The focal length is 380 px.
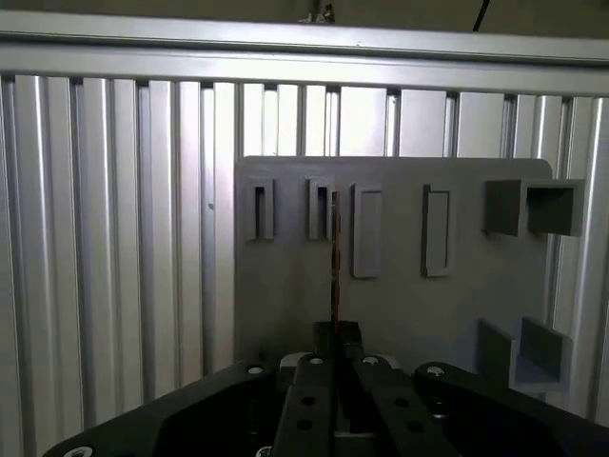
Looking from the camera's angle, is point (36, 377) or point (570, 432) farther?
point (36, 377)

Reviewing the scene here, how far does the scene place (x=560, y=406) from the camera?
10.66 inches

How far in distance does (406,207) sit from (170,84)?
0.548 feet

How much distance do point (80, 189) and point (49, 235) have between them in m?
0.035

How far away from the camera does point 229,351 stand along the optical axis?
9.91 inches

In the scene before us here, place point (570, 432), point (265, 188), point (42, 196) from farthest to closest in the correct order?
point (42, 196)
point (265, 188)
point (570, 432)

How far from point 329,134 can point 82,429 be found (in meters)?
0.255

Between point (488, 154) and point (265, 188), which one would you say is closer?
point (265, 188)

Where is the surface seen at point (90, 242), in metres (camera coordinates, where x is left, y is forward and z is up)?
(0.137, 0.239, -0.006)

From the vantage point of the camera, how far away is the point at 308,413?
8.7 cm

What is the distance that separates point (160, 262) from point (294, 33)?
0.168 metres

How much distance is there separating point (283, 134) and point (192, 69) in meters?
0.068

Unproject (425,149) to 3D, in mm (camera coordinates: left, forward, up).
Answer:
(-79, 245, 54)

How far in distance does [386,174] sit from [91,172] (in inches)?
7.31

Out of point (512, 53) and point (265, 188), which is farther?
point (512, 53)

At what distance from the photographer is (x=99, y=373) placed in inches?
9.74

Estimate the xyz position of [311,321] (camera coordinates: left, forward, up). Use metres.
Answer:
(-0.004, 0.245, -0.058)

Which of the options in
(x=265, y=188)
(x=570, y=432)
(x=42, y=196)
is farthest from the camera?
(x=42, y=196)

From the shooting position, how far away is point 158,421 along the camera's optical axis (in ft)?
0.280

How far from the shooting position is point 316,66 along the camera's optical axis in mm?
236

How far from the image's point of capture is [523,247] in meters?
0.250

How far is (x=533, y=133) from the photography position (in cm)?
25.0

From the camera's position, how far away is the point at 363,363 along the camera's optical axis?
121 mm
